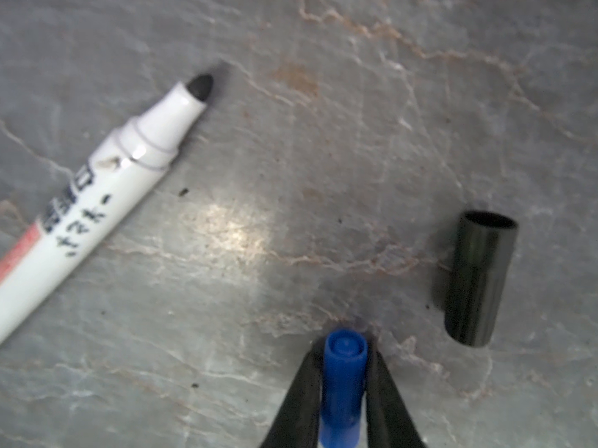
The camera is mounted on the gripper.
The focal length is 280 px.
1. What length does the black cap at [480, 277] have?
around 0.035 m
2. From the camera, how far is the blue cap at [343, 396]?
around 0.085 m
